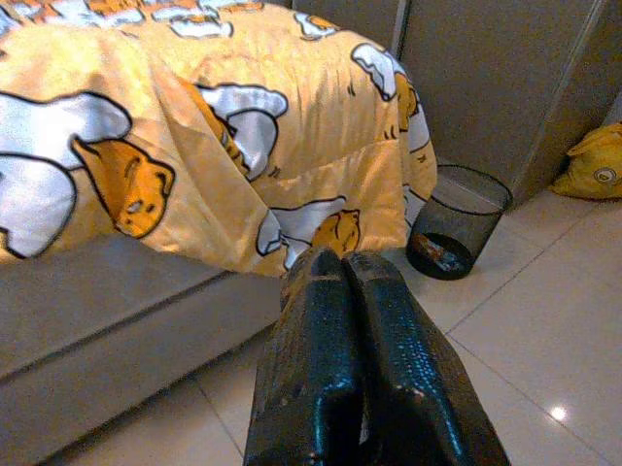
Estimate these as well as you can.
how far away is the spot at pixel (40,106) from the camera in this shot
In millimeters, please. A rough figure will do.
That's 456 millimetres.
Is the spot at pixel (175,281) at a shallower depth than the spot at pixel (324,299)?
no
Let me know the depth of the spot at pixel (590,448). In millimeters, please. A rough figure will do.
The spot at pixel (590,448) sits about 818 millimetres away.
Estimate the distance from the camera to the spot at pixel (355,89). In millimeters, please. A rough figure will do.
The spot at pixel (355,89) sits about 712 millimetres away.
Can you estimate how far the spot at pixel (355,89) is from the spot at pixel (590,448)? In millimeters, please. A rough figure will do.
Approximately 862 millimetres.
